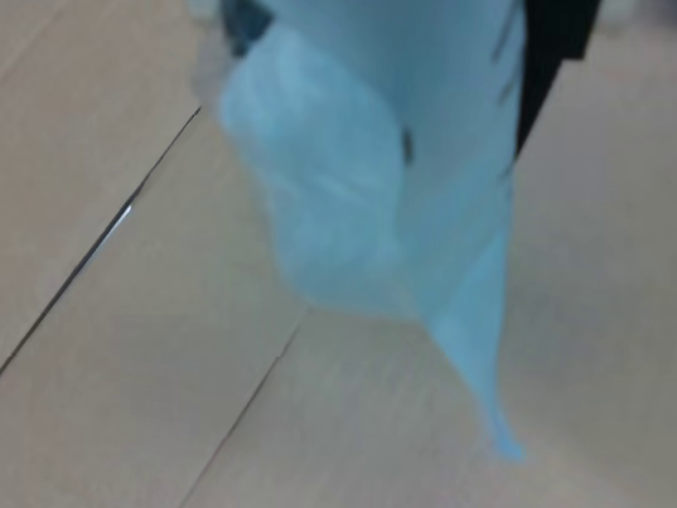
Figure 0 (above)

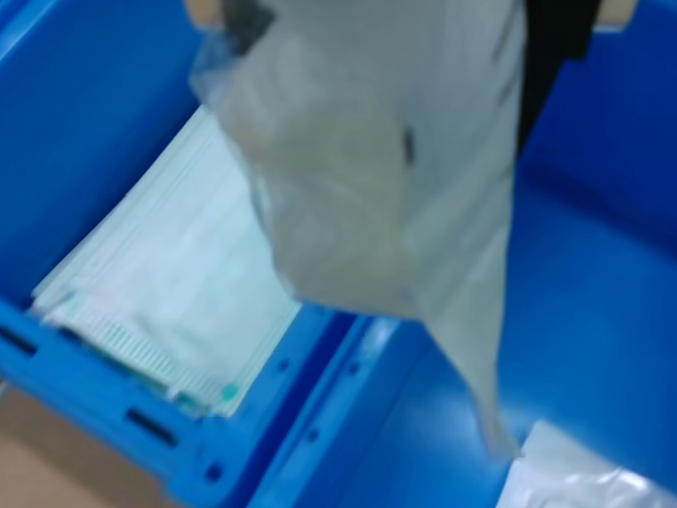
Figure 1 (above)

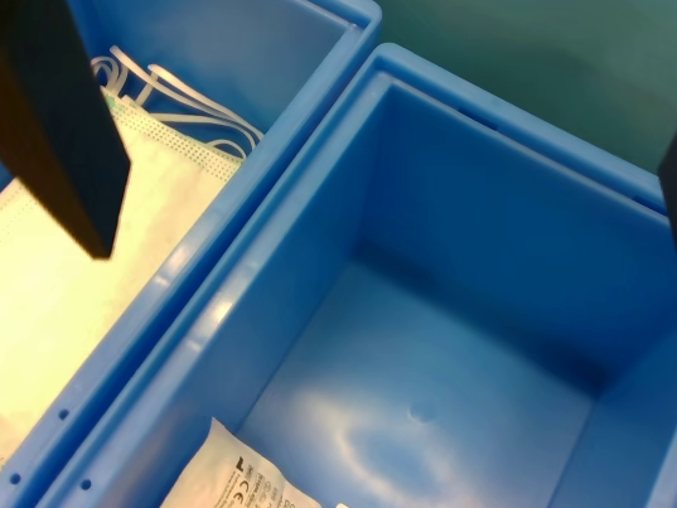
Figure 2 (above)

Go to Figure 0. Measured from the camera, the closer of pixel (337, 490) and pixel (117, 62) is pixel (337, 490).
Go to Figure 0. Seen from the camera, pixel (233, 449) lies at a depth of 22.9 cm.
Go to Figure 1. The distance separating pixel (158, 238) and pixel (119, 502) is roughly 10.7 cm.
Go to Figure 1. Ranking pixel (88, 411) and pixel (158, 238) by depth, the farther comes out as pixel (158, 238).
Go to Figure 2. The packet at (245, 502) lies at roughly 28.2 cm from the camera.
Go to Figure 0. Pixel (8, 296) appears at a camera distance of 26.0 cm.
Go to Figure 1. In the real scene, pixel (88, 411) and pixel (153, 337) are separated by 4.8 cm, point to point.
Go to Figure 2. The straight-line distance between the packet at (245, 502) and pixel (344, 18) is 17.8 cm.
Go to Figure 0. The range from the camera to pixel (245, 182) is 26.6 cm.
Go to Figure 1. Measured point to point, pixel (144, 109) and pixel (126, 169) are 2.9 cm apart.
